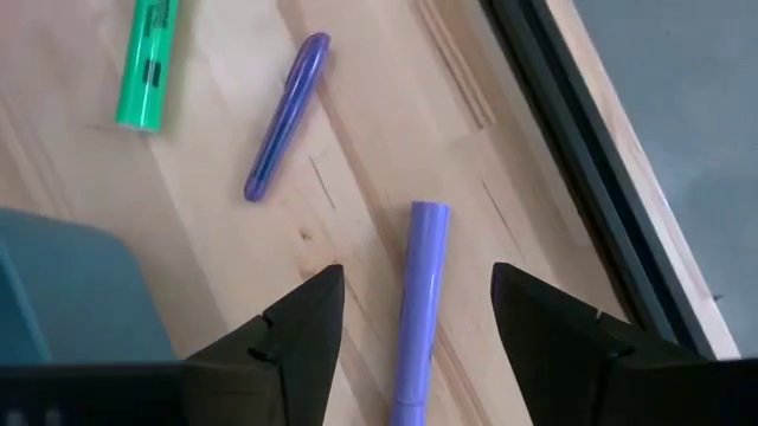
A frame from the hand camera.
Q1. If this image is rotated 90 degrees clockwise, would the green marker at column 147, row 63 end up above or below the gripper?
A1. above

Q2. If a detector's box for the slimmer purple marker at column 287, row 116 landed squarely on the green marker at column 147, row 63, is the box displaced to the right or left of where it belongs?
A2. left

